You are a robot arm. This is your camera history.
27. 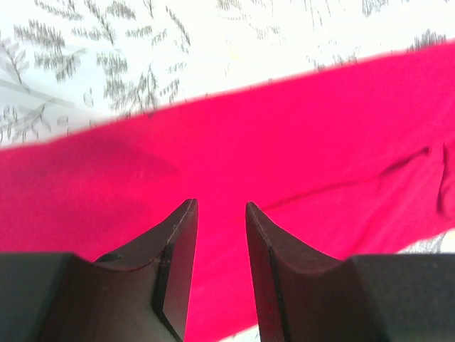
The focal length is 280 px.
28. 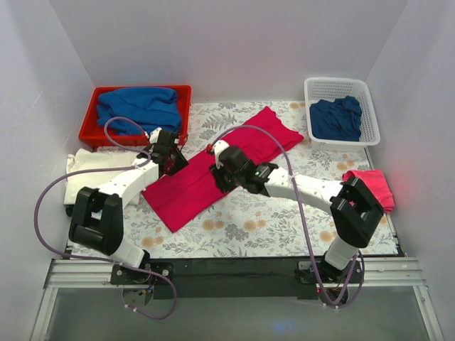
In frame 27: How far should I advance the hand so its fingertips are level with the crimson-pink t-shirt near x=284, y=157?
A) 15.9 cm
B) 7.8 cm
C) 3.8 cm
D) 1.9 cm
B)
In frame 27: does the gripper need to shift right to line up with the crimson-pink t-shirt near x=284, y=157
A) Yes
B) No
A)
